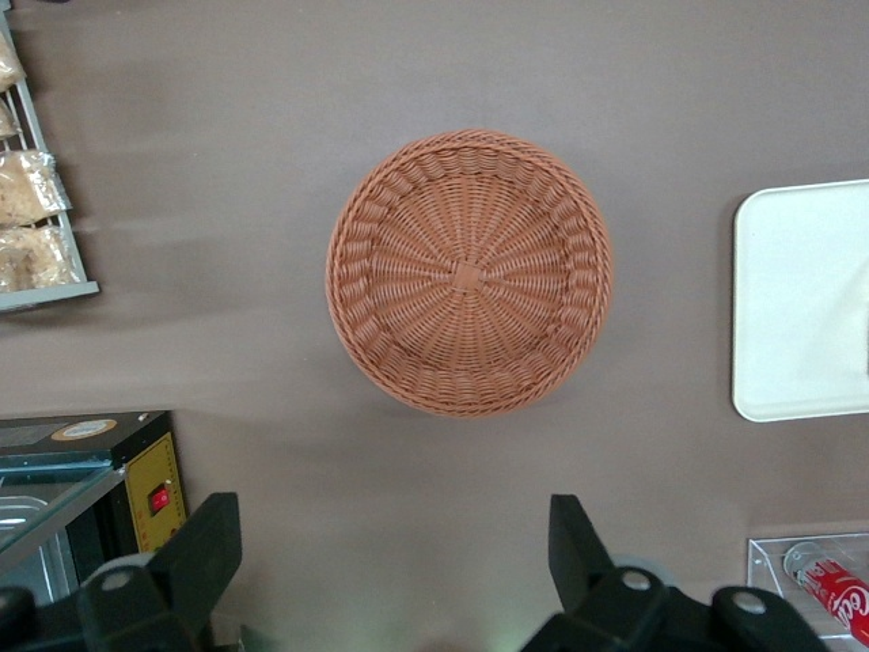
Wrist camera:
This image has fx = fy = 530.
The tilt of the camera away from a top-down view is 11°.
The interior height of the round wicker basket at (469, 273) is 1.9 inches.
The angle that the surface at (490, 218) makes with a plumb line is 89°.
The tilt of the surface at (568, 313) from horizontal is 52°.
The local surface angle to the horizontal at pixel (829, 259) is 0°.
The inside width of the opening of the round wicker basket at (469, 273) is 10.8 inches.
